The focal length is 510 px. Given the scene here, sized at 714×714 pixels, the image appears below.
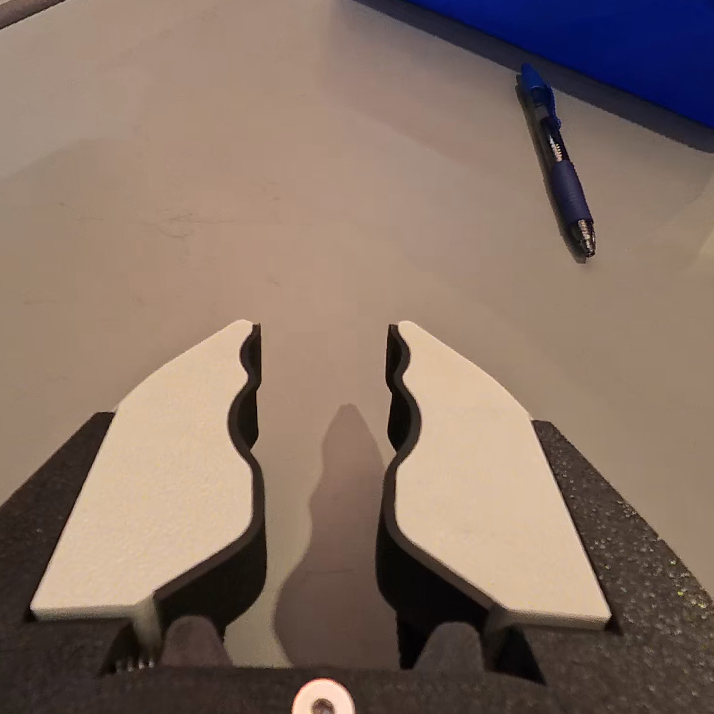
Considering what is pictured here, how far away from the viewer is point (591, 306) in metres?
0.22

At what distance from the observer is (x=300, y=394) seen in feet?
0.60

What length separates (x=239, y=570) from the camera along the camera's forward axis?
2.75 inches

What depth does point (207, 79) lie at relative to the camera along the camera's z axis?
10.86 inches

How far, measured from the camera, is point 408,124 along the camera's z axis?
270mm

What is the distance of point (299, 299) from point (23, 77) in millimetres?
209

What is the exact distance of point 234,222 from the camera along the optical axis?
0.22 meters

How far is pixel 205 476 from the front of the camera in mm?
79

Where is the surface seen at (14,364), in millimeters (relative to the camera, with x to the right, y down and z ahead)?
(-125, 3, 176)

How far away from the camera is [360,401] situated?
0.18 metres

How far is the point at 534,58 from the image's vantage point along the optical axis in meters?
0.31

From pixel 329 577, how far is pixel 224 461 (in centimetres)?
8.6

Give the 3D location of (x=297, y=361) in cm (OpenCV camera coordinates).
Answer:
(-2.4, 0.2, 18.9)

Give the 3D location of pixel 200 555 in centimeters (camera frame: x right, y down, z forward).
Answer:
(-2.2, 2.7, 6.7)
